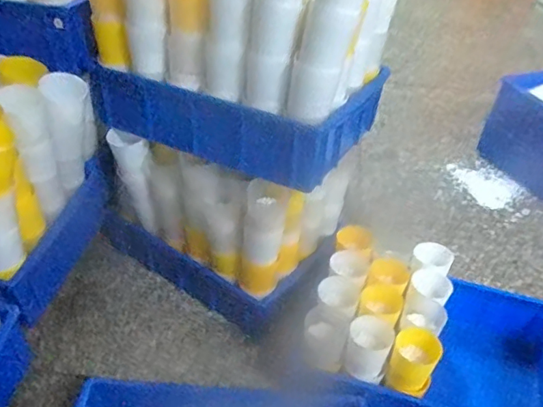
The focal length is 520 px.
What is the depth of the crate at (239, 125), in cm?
82.3
